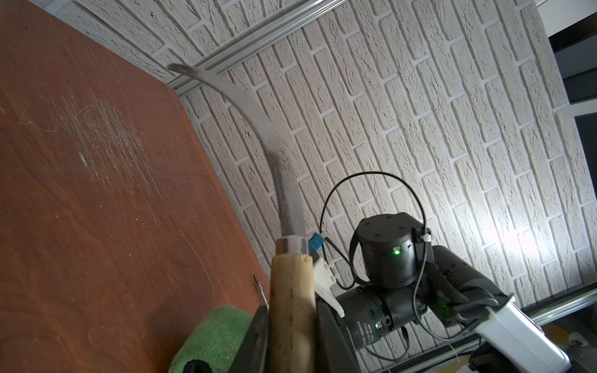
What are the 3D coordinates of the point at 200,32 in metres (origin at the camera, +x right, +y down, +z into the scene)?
(-0.207, -0.333, 0.465)

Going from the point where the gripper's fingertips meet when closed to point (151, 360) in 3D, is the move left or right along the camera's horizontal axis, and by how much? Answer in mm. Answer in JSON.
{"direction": "left", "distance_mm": 143}

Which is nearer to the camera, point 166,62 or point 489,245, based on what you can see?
point 166,62

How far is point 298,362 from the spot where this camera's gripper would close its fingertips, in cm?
2.4

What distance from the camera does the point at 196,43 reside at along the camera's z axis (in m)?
0.486

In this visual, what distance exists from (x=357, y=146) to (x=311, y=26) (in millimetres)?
322

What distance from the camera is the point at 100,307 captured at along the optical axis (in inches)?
7.43

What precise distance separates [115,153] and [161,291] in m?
0.179

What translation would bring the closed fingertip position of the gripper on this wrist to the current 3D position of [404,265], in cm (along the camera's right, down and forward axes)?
(11.9, 2.3, 12.9)

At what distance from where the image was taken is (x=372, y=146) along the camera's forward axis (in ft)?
1.926

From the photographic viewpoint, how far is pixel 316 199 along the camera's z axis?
61.5 centimetres

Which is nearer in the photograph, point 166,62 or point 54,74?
point 54,74

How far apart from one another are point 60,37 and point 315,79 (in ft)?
1.572

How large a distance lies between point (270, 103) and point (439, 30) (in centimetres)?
47.2

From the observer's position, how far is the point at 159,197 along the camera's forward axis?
0.321 meters

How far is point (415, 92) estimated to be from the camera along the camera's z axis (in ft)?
1.848

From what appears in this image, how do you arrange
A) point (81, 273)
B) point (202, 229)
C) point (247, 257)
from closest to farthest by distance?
point (81, 273), point (202, 229), point (247, 257)

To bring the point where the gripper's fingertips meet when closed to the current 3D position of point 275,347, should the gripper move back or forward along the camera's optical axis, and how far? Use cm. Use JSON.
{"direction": "back", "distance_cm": 2.0}

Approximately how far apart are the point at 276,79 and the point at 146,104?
32.2 cm

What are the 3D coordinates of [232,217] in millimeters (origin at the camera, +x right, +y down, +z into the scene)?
(-160, 61, 550)

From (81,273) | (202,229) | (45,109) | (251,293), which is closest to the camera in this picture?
(81,273)

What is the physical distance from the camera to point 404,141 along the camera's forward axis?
1.907ft

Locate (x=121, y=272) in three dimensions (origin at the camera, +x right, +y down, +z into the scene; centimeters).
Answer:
(-18.1, 7.9, 21.9)

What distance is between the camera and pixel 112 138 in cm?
28.4

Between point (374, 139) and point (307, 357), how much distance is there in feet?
1.929

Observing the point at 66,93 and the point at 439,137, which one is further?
the point at 439,137

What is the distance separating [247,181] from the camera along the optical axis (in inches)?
24.19
